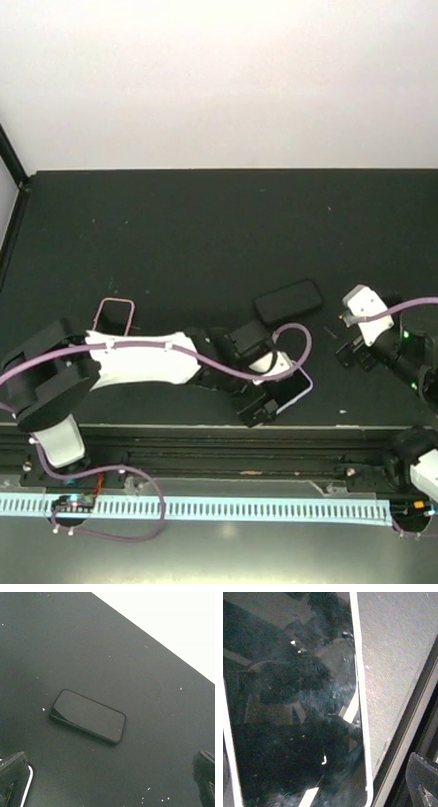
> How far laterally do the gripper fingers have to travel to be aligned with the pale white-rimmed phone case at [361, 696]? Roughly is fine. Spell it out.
Twenty-seven millimetres right
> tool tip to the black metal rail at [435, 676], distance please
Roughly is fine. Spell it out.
One hundred five millimetres
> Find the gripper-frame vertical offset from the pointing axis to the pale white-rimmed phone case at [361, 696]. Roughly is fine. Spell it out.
Nineteen millimetres up
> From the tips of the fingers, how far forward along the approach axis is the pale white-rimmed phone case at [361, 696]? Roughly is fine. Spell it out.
Thirty-nine millimetres
